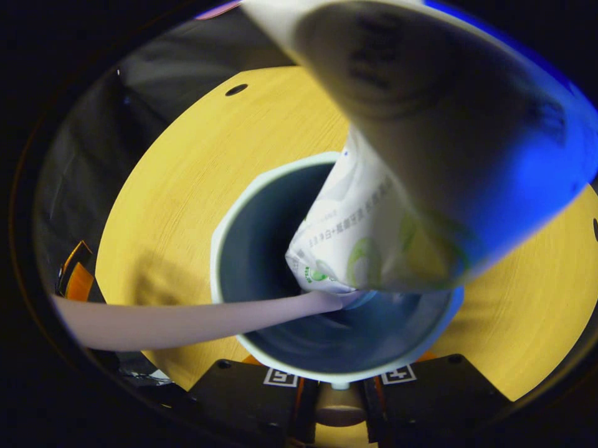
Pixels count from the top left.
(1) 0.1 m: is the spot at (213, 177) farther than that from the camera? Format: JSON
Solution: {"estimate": true}
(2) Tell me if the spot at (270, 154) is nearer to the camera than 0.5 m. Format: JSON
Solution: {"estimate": true}
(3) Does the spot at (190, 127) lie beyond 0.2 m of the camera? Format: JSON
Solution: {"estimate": true}
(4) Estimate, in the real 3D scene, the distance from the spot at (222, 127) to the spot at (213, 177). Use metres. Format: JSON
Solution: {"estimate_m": 0.120}
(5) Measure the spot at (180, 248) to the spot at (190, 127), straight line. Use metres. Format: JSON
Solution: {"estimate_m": 0.303}
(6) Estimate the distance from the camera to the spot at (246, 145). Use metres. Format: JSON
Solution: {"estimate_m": 0.261}
